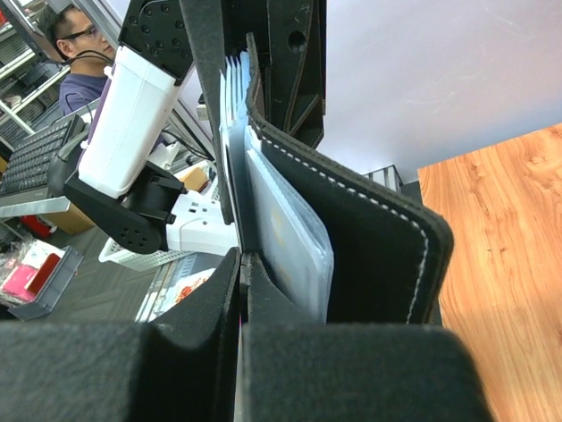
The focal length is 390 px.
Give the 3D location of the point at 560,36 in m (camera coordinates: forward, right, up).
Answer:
(0.550, 0.388, 0.243)

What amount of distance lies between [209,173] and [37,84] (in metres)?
3.99

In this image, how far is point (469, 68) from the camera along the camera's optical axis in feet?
1.95

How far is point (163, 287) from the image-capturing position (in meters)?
0.86

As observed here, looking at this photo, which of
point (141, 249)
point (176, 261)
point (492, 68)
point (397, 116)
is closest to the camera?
point (141, 249)

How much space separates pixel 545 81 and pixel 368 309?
25.84 inches

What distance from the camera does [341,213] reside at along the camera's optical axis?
0.316ft

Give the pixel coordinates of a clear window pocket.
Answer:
[287, 228]

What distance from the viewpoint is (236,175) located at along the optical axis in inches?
4.86

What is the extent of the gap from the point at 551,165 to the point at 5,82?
4.60 metres

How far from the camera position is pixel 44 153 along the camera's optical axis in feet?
2.01

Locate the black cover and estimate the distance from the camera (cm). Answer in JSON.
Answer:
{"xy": [376, 255], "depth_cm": 9.2}

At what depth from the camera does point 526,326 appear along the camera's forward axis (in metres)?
0.43

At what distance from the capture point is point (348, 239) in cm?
9.7

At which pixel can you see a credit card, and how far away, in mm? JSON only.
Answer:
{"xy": [231, 130], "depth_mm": 120}

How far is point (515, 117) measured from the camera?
25.04 inches

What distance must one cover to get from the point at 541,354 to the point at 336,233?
0.42 meters

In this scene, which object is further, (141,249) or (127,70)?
(141,249)

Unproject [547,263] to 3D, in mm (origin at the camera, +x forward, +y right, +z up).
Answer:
(468, 313, -62)

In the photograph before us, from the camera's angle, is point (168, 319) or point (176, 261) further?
point (176, 261)
